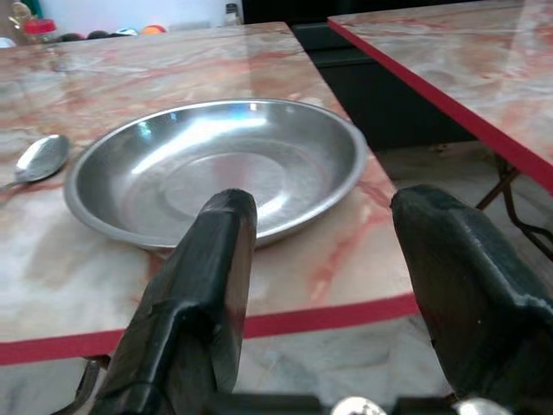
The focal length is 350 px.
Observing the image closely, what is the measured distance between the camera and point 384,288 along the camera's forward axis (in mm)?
164

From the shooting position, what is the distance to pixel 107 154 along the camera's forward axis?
0.251 metres

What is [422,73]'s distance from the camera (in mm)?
411

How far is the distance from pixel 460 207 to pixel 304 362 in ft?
3.259

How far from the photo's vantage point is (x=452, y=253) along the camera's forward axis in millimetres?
67

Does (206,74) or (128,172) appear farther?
(206,74)

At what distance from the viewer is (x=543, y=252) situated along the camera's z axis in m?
1.014

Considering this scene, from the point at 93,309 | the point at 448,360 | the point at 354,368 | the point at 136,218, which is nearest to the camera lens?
the point at 448,360

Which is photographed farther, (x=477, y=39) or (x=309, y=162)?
(x=477, y=39)

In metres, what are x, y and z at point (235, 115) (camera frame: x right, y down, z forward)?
(-0.034, -0.072, 0.281)

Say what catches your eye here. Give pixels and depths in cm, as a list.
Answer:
- plate (216, 169): 25.7 cm

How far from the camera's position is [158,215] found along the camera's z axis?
0.215 metres

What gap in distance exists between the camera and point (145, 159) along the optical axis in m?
0.262

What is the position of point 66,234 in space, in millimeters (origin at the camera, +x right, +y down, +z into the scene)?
(-129, 19, 209)

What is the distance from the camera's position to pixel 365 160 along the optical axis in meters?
0.203

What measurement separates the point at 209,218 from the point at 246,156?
195 mm

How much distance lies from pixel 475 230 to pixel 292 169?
0.612 ft

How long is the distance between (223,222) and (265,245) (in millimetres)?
115
